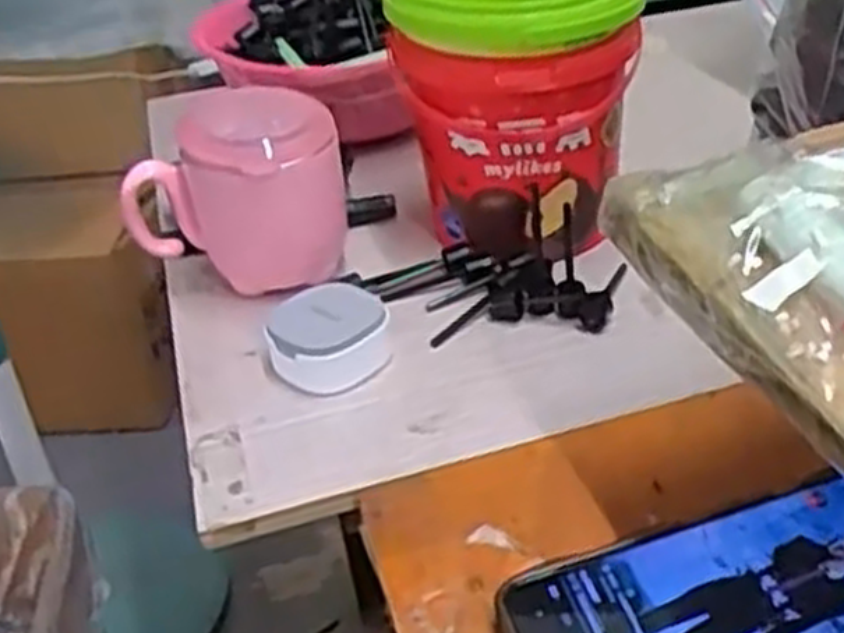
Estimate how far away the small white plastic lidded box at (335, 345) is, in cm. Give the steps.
Opposite edges: (264, 339), (389, 339)
Physical size: about 6.1 cm
Size in pixels = 389 - 264 = 125 px
Focal length: about 1090 px
Distance from the camera = focal length * physical size / size in pixels = 1090 * 6.1 / 125 = 53.2 cm
